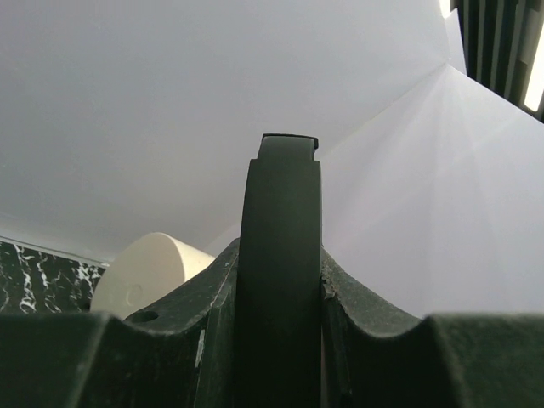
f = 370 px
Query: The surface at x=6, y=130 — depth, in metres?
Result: The surface at x=6, y=130 lies at roughly 0.582 metres from the camera.
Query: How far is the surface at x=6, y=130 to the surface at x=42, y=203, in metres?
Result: A string stretched from the surface at x=6, y=130 to the surface at x=42, y=203 would measure 0.165 metres.
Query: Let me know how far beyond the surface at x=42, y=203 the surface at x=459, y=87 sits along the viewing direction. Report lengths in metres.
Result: The distance from the camera to the surface at x=459, y=87 exceeds that to the surface at x=42, y=203 by 0.158 metres.
